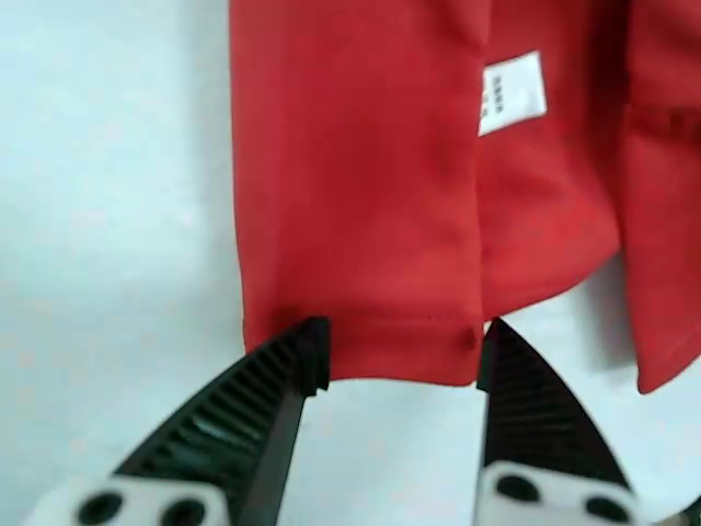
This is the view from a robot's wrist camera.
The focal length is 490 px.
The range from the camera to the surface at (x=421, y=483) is 8 in.
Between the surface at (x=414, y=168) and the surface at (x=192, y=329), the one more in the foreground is the surface at (x=414, y=168).
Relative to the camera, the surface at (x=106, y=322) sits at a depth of 6 in.
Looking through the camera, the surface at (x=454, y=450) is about 8 in away.
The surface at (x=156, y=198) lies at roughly 5 in from the camera.
